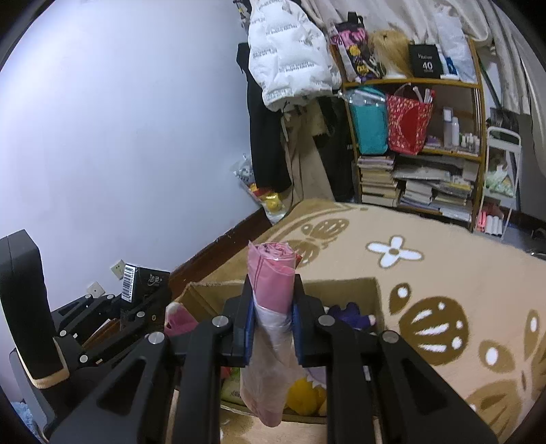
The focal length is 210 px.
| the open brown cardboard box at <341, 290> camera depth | 8.4 inches |
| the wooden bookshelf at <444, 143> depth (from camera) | 27.1 inches |
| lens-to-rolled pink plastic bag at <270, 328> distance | 3.5 inches |
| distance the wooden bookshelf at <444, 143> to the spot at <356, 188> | 22.0 inches |
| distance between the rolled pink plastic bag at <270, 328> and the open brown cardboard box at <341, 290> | 5.8 inches |
